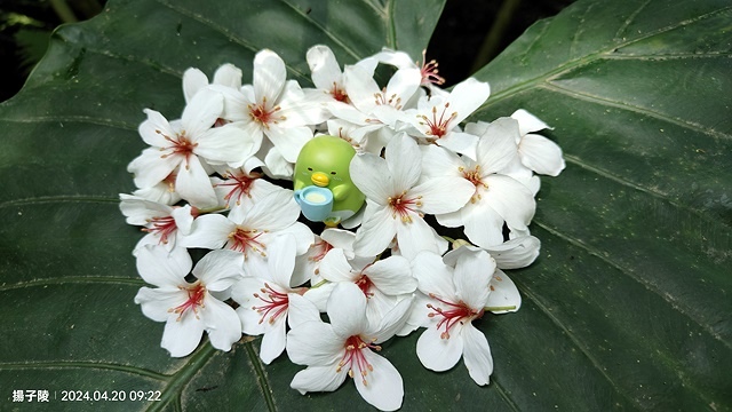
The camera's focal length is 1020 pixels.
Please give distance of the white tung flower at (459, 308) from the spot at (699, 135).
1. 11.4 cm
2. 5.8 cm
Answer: 1.
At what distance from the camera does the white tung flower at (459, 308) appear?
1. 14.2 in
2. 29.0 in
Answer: 1.
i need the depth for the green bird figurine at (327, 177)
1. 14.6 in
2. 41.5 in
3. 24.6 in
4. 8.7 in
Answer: 1.
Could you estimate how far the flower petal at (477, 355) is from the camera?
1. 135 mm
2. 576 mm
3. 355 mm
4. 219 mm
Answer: 3.
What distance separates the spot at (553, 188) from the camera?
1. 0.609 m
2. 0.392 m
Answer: 2.
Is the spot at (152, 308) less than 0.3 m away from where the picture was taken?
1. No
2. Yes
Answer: 1.
